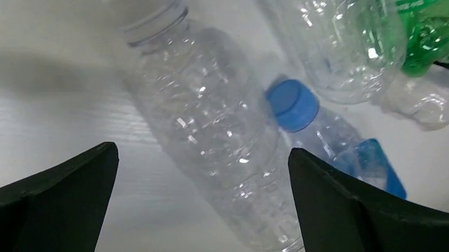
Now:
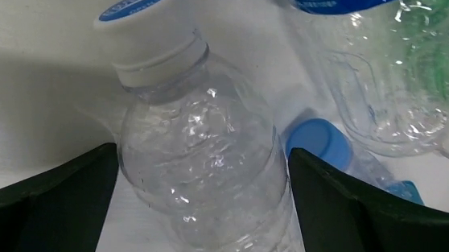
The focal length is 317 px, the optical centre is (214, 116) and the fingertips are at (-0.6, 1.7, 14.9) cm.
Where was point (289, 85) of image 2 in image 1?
[265, 51]
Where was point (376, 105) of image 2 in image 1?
[331, 56]
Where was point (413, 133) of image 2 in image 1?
[362, 79]
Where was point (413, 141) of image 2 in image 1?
[363, 86]
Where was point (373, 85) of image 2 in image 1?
[325, 39]
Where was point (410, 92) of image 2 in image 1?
[354, 44]
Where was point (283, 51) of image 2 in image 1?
[260, 27]
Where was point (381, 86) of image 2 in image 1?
[331, 39]
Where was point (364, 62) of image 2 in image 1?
[315, 19]
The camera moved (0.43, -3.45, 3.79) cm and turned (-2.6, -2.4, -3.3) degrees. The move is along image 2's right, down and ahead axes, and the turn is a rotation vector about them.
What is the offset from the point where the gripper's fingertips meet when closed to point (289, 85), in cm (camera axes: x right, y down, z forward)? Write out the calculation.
In image 1: (265, 51)
Lens distortion: small
Without the rotation = (265, 51) rotated by (2.6, 2.4, 3.3) degrees = (283, 39)
Disparity in y = 39 - 85 = -46 px
Pixels from centre = 39 - 116 = -77 px
Depth = (focal length * move down - pixels from centre * move ahead) / disparity = (317 * (-3.45) - (-77) * 3.79) / (-46) = (-1093.65 - (-291.83)) / (-46) = -801.82 / (-46) = 17.4 cm
Right of the camera = (x - centre x) * depth / focal length = (289 - 214) * 17.4 / 317 = 4.1 cm
Down from the camera = (y - centre y) * depth / focal length = (85 - 116) * 17.4 / 317 = -1.7 cm
From the fingertips = (right, down, depth) - fingertips = (4.1, -1.7, 17.4) - (-0.6, 1.7, 14.9) = (4.7, -3.4, 2.5) cm
Between the fingers? no
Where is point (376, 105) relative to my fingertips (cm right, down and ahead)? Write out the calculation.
In image 1: (331, 56)
Lens distortion: small
Without the rotation = (331, 56) rotated by (2.6, 2.4, 3.3) degrees = (351, 47)
Disparity in y = 47 - 105 = -58 px
Pixels from centre = 47 - 116 = -69 px
Depth = (focal length * move down - pixels from centre * move ahead) / disparity = (317 * (-3.45) - (-69) * 3.79) / (-58) = (-1093.65 - (-261.51)) / (-58) = -832.14 / (-58) = 14.3 cm
Right of the camera = (x - centre x) * depth / focal length = (376 - 214) * 14.3 / 317 = 7.3 cm
Down from the camera = (y - centre y) * depth / focal length = (105 - 116) * 14.3 / 317 = -0.5 cm
From the fingertips = (right, down, depth) - fingertips = (7.3, -0.5, 14.3) - (-0.6, 1.7, 14.9) = (7.9, -2.2, -0.6) cm
Between the fingers? no
